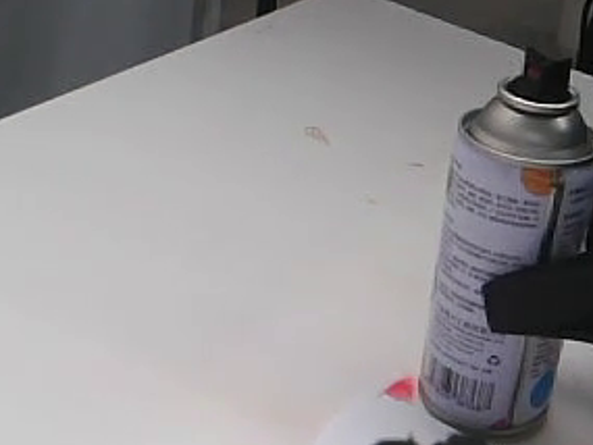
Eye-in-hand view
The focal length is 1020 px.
**Report the depth value at the spot at pixel (x=487, y=404).**
428 mm

**Give me the range from the camera to the spot at pixel (x=84, y=96).**
674 mm

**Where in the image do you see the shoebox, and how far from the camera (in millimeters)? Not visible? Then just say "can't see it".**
can't see it

**How far from the spot at pixel (x=200, y=254) is the can at (x=479, y=231)? Not visible? Then just say "can't see it".**
190 mm

